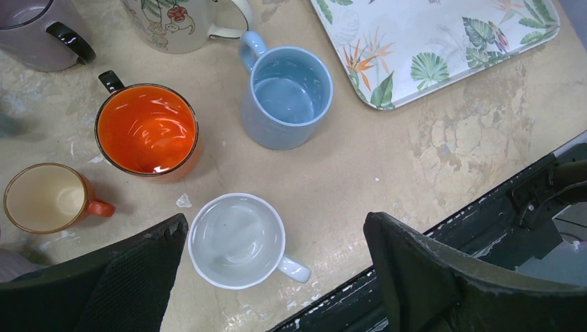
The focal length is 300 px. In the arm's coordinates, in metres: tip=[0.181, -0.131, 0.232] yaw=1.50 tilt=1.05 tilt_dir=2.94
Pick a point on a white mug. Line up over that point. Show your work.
White mug: at (237, 232)
Where the gripper would land: (248, 224)
Offset right in the picture ≈ -0.012 m
Offset up in the picture ≈ -0.008 m
Picture right, in the arm's axes = (cos(yaw), sin(yaw)) = (cos(1.50), sin(1.50)) = (0.071, 0.997)
Picture up, in the arm's axes = (-sin(yaw), cos(yaw)) = (-0.997, 0.071)
Move = offset right · picture right + offset up · picture up = -0.012 · (0.071, 0.997) + (-0.008) · (-0.997, 0.071) = (0.007, -0.013) m
Goal = tip + move = (0.181, -0.131) + (0.007, -0.013) = (0.188, -0.144) m
Length of the move = √(0.007² + (-0.013)²) = 0.015 m
Lined up already (within 0.02 m)? 0.015 < 0.02, so yes
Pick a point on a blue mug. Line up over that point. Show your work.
Blue mug: at (286, 103)
Where the gripper would land: (248, 224)
Offset right in the picture ≈ 0.042 m
Offset up in the picture ≈ 0.157 m
Picture right, in the arm's axes = (cos(yaw), sin(yaw)) = (cos(1.50), sin(1.50)) = (0.071, 0.997)
Picture up, in the arm's axes = (-sin(yaw), cos(yaw)) = (-0.997, 0.071)
Move = offset right · picture right + offset up · picture up = 0.042 · (0.071, 0.997) + 0.157 · (-0.997, 0.071) = (-0.154, 0.053) m
Goal = tip + move = (0.181, -0.131) + (-0.154, 0.053) = (0.027, -0.078) m
Length of the move = √((-0.154)² + 0.053²) = 0.163 m
Lined up already (within 0.02 m)? 0.163 ≥ 0.02, so no
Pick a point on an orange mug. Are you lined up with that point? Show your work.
Orange mug: at (50, 195)
Where the gripper would land: (248, 224)
Offset right in the picture ≈ -0.199 m
Offset up in the picture ≈ 0.026 m
Picture right, in the arm's axes = (cos(yaw), sin(yaw)) = (cos(1.50), sin(1.50)) = (0.071, 0.997)
Picture up, in the arm's axes = (-sin(yaw), cos(yaw)) = (-0.997, 0.071)
Move = offset right · picture right + offset up · picture up = -0.199 · (0.071, 0.997) + 0.026 · (-0.997, 0.071) = (-0.040, -0.197) m
Goal = tip + move = (0.181, -0.131) + (-0.040, -0.197) = (0.141, -0.328) m
Length of the move = √((-0.040)² + (-0.197)²) = 0.201 m
Lined up (within 0.02 m)? 0.201 ≥ 0.02, so no
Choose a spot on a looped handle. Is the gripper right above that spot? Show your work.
Looped handle: at (251, 44)
Where the gripper would land: (248, 224)
Offset right in the picture ≈ -0.011 m
Offset up in the picture ≈ 0.191 m
Picture right, in the arm's axes = (cos(yaw), sin(yaw)) = (cos(1.50), sin(1.50)) = (0.071, 0.997)
Picture up, in the arm's axes = (-sin(yaw), cos(yaw)) = (-0.997, 0.071)
Move = offset right · picture right + offset up · picture up = -0.011 · (0.071, 0.997) + 0.191 · (-0.997, 0.071) = (-0.191, 0.003) m
Goal = tip + move = (0.181, -0.131) + (-0.191, 0.003) = (-0.010, -0.128) m
Length of the move = √((-0.191)² + 0.003²) = 0.191 m
Lined up (within 0.02 m)? 0.191 ≥ 0.02, so no
